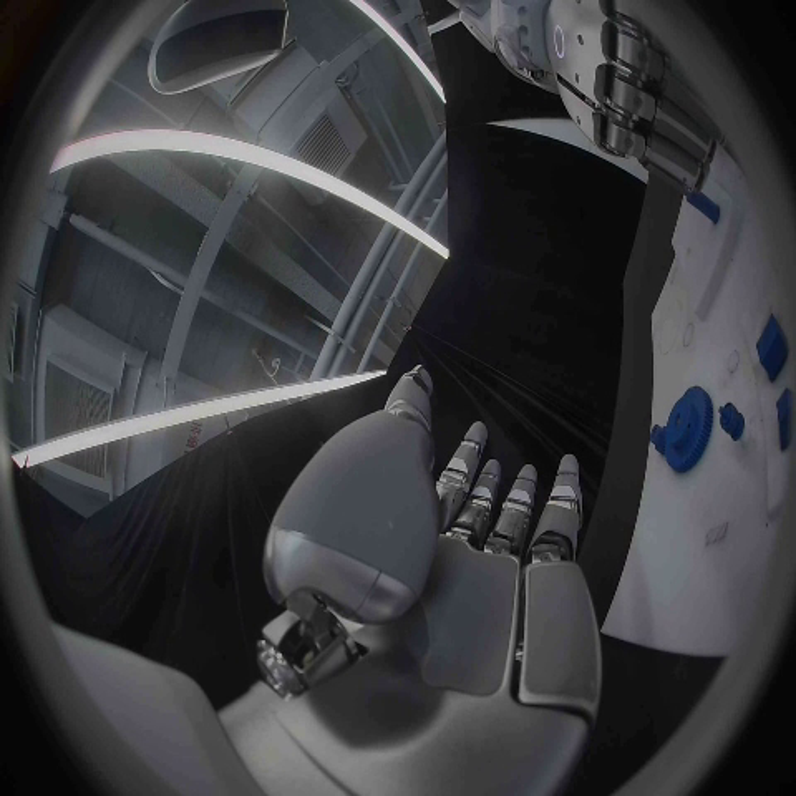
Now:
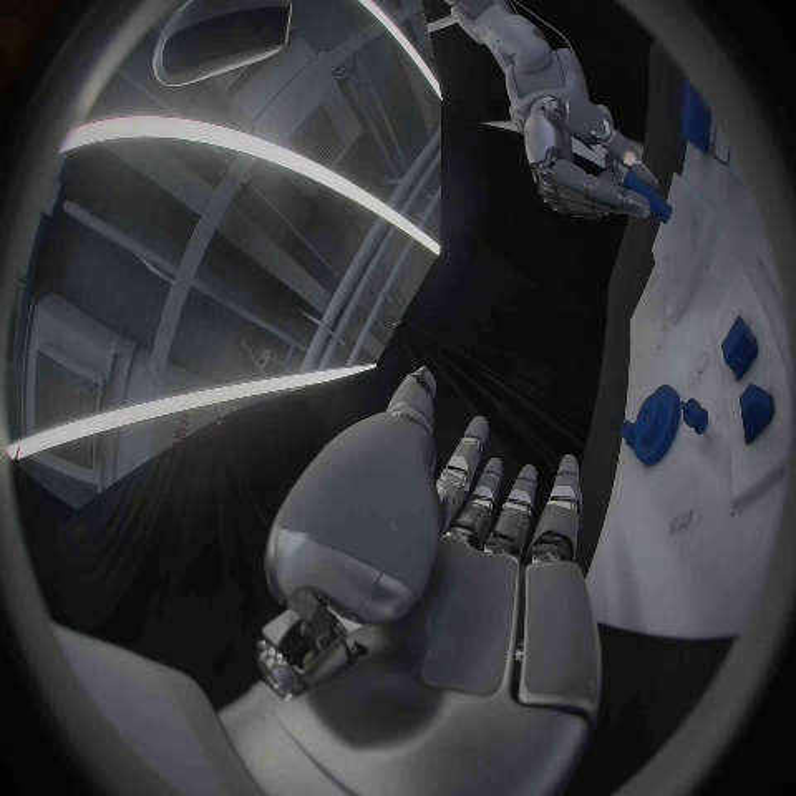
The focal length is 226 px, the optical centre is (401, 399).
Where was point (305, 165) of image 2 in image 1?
[311, 173]
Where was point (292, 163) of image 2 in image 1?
[298, 171]
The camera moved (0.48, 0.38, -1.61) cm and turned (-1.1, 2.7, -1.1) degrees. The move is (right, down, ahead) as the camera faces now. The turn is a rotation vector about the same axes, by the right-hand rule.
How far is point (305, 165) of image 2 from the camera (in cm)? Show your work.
Match in image 1: (311, 173)
Lens distortion: too large to triangulate
Depth by eye ≈ 100.6 cm
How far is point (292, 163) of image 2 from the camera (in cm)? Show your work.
Match in image 1: (298, 171)
Lens distortion: too large to triangulate
Depth by eye ≈ 95.2 cm
